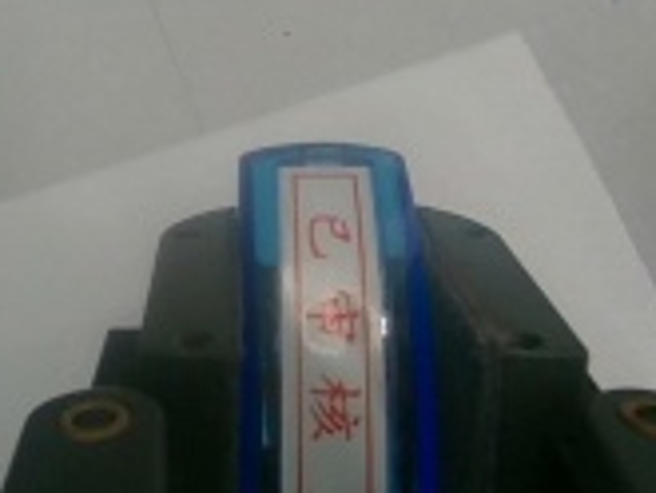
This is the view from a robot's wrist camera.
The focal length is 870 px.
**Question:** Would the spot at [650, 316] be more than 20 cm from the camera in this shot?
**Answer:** no

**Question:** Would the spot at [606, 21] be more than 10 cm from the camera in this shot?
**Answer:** yes

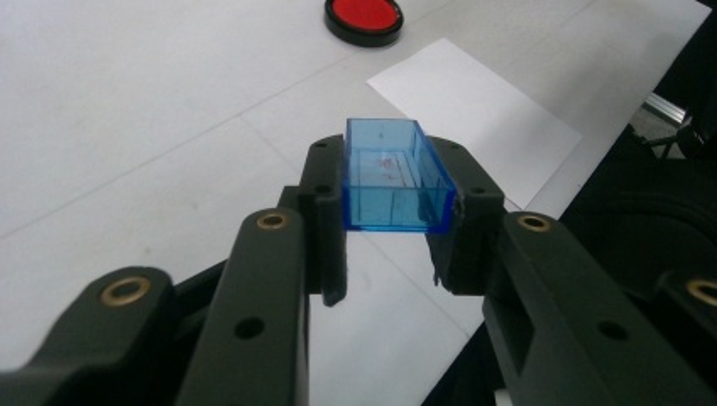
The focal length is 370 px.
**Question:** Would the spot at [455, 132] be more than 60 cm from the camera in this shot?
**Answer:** no

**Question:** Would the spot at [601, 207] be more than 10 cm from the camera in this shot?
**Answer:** yes

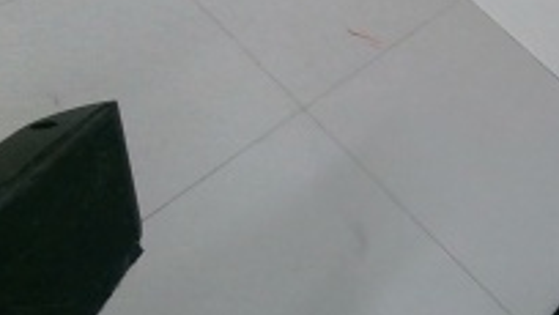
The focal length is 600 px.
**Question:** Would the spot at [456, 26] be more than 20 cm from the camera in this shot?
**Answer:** yes

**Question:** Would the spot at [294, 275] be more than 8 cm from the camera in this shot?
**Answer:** yes

